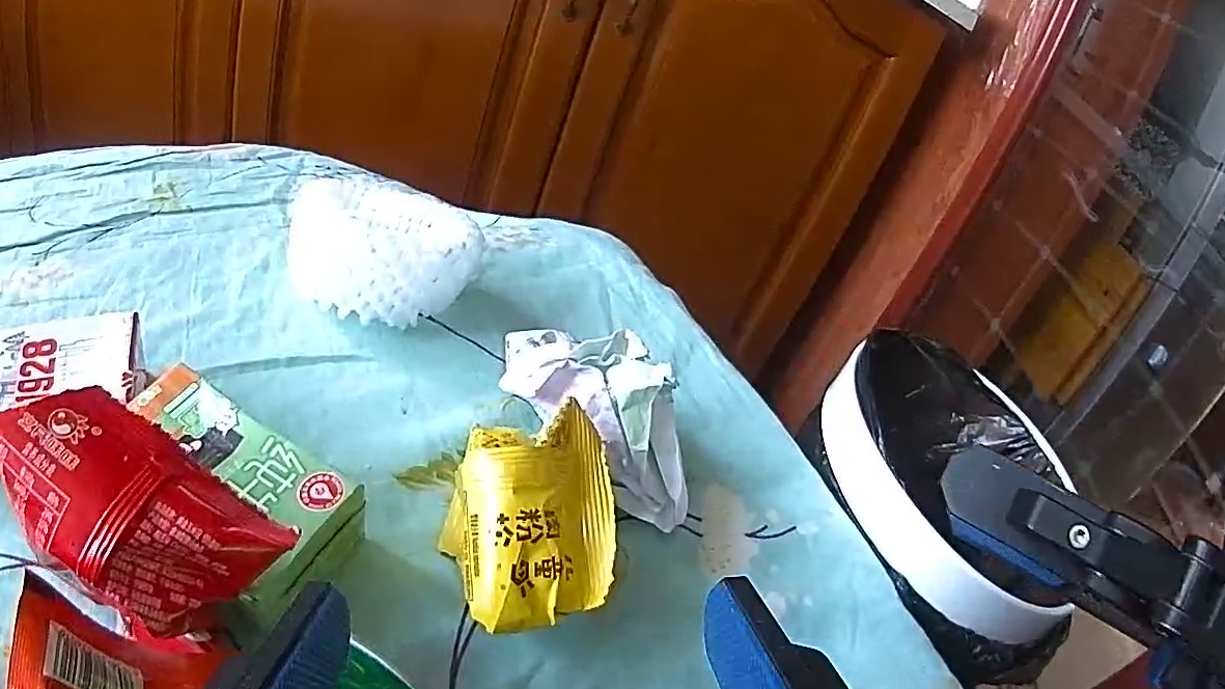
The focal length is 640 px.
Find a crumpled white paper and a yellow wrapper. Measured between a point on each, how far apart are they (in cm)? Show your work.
Crumpled white paper: pixel (615, 406), depth ≈ 20.6 cm
Yellow wrapper: pixel (532, 535), depth ≈ 17.1 cm
Gap across the image ≈ 4.5 cm
Depth gap = 20.6 - 17.1 = 3.5 cm
Total distance = √(gap across the image² + depth gap²) = √(4.5² + 3.5²) = 5.7 cm
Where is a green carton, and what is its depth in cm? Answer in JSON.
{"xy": [273, 484], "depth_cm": 17.6}
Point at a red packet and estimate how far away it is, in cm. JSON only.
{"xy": [138, 504], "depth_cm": 12.4}
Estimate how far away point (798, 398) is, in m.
0.991
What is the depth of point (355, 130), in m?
0.770
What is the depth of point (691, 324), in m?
0.336
